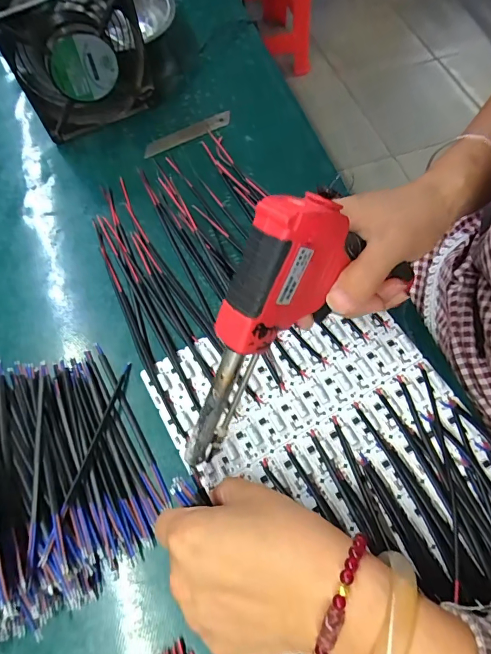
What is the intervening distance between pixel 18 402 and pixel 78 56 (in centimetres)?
30.3

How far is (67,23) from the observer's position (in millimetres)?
349

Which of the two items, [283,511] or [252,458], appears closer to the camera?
[283,511]

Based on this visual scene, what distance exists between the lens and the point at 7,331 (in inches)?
13.42

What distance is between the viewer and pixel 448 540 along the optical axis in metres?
0.263

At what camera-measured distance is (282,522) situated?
7.98 inches

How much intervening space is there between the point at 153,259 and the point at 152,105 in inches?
7.46

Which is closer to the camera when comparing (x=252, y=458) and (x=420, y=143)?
(x=252, y=458)

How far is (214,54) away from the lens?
1.519 ft

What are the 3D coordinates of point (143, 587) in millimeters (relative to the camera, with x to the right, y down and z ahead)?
(-67, 171, 267)

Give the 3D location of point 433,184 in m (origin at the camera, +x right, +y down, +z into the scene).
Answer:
(0.120, -0.091, 0.259)

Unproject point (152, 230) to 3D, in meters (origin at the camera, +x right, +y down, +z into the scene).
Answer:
(-0.087, -0.090, 0.380)

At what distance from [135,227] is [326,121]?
105.4cm

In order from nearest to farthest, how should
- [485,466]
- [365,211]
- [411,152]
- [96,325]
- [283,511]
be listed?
[283,511] → [365,211] → [485,466] → [96,325] → [411,152]

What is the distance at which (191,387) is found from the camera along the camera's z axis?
0.317 metres

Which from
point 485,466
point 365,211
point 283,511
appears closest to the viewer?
point 283,511

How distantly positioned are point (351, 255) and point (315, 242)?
0.038 metres

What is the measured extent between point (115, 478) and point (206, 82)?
1.365ft

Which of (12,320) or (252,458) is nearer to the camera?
(252,458)

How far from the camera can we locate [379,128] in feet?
4.368

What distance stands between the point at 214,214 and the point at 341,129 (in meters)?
1.066

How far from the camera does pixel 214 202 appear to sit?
38.6 centimetres

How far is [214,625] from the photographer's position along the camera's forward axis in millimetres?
200
